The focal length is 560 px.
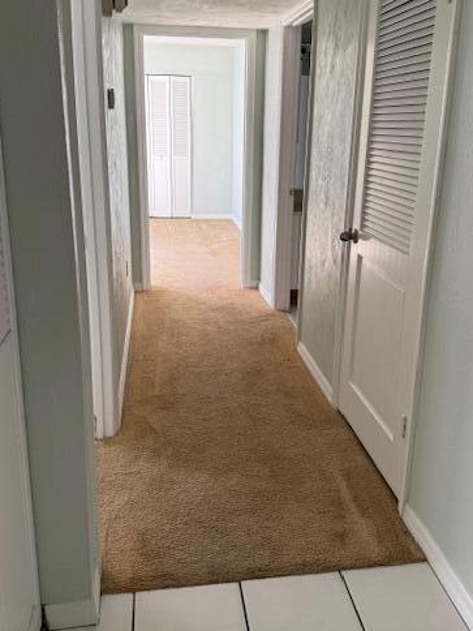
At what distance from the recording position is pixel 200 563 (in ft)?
6.28

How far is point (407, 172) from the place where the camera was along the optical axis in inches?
78.5

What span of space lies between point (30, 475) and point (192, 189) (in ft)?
21.7

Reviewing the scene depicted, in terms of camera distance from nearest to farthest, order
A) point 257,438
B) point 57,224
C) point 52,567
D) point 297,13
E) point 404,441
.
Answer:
1. point 57,224
2. point 52,567
3. point 404,441
4. point 257,438
5. point 297,13

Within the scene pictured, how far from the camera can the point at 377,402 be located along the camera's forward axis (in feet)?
7.80

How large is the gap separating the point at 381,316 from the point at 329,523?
82 centimetres

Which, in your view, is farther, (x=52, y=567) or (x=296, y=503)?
(x=296, y=503)

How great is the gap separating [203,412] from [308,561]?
3.48 feet

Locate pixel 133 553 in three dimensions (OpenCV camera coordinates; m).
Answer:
(-0.34, 0.80, 1.96)

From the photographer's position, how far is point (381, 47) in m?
2.18

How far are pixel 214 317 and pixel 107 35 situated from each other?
6.70 ft

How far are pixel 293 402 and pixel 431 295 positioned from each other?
1.28 m

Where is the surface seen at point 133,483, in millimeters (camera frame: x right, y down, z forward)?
(-411, 667, 2318)

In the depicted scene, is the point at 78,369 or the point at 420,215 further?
the point at 420,215

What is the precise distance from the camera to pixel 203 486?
229 centimetres

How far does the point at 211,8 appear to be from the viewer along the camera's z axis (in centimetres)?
335

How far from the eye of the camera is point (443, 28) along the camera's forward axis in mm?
1686

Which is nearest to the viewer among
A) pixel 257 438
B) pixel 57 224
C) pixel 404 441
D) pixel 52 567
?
pixel 57 224

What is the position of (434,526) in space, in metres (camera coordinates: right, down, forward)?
(0.66, 0.70, 1.91)

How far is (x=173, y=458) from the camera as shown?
2.48 metres

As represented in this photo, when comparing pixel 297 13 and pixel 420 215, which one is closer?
pixel 420 215

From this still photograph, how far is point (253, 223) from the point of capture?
15.3 ft

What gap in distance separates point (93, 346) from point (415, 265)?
1377 millimetres
